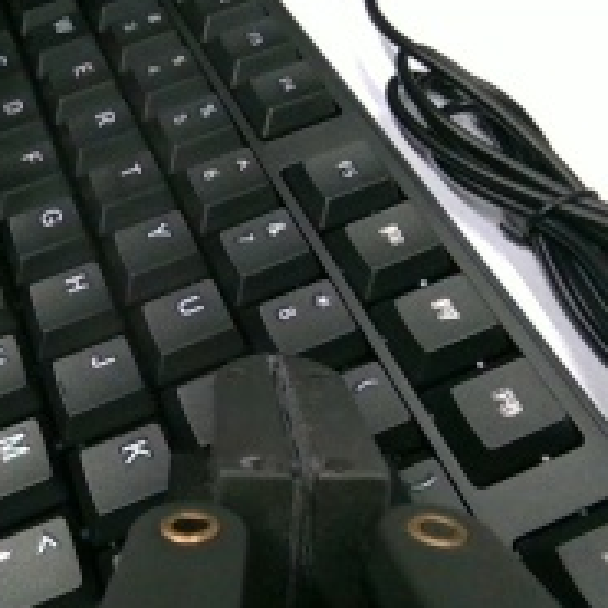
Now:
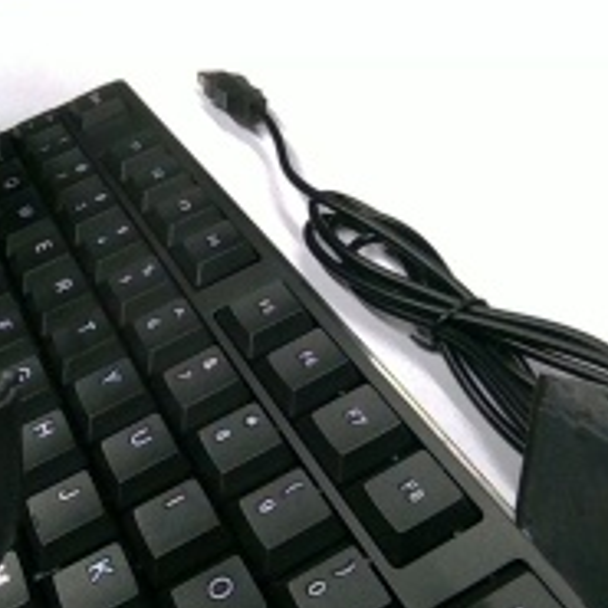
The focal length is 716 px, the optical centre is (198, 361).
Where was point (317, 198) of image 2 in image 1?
[407, 50]
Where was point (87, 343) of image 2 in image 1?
[130, 189]
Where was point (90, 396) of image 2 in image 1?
[131, 251]
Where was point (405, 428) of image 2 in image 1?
[501, 331]
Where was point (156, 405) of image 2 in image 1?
[208, 270]
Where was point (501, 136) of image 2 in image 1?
out of view
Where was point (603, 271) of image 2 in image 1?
out of view
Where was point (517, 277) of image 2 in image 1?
out of view
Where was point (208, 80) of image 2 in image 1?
out of view
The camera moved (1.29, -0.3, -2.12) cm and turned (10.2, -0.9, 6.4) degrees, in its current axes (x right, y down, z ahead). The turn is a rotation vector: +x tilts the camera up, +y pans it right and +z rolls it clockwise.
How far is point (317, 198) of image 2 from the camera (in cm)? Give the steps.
Same point in image 1: (407, 50)
Lens distortion: small
Corrected for the turn = (407, 50) rotated by (-10.2, 0.9, -6.4) degrees = (379, 171)
Shift in x = 379 - 317 = 62 px
Pixels from centre = 379 - 198 = 181 px
Depth = (focal length * move right - pixels from centre * move ahead) / shift = (716 * 1.29 - 181 * (-2.12)) / 62 = (923.64 - (-383.72)) / 62 = 1307.36 / 62 = 21.1 cm
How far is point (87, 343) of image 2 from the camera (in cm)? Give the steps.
Same point in image 1: (130, 189)
Lens distortion: small
Corrected for the turn = (130, 189) rotated by (-10.2, 0.9, -6.4) degrees = (132, 327)
Shift in x = 132 - 87 = 45 px
Pixels from centre = 132 - 198 = -66 px
Depth = (focal length * move right - pixels from centre * move ahead) / shift = (716 * 1.29 - (-66) * (-2.12)) / 45 = (923.64 - 139.92) / 45 = 783.72 / 45 = 17.4 cm
